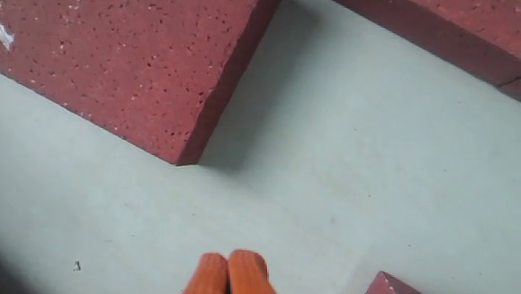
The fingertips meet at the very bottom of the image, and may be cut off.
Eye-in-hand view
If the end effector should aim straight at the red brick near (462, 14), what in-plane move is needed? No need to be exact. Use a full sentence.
To point right at the red brick near (462, 14), I need to shift 107 mm to the right and 65 mm up.
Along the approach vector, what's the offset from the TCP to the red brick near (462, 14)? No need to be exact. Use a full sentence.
The remaining forward travel before the fingers are even with the red brick near (462, 14) is 113 mm.
